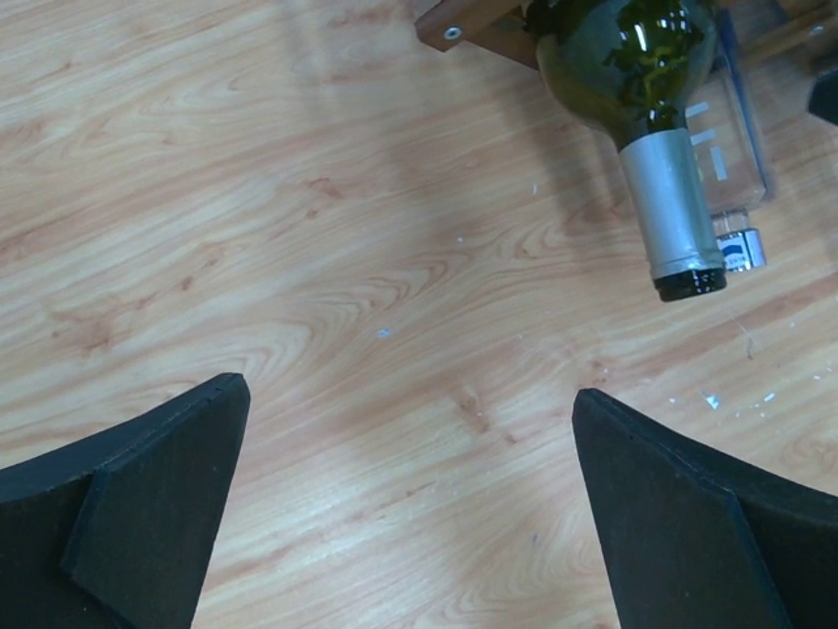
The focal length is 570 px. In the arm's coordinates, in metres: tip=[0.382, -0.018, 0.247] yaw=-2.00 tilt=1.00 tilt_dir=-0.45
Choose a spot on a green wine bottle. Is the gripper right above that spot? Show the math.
Green wine bottle: at (626, 51)
Where the gripper would land: (400, 391)
Error right in the picture ≈ 0.086 m
Error up in the picture ≈ 0.136 m
Picture right, in the arm's axes = (cos(yaw), sin(yaw)) = (cos(-2.00), sin(-2.00)) = (-0.416, -0.909)
Picture up, in the arm's axes = (-sin(yaw), cos(yaw)) = (0.909, -0.416)
Move = error right * picture right + error up * picture up = 0.086 * (-0.416, -0.909) + 0.136 * (0.909, -0.416) = (0.088, -0.135) m
Target = tip + move = (0.382, -0.018) + (0.088, -0.135) = (0.470, -0.153) m
Distance to move = sqrt(0.088^2 + (-0.135)^2) = 0.161 m
Lined up (within 0.02 m)? 0.161 >= 0.02, so no
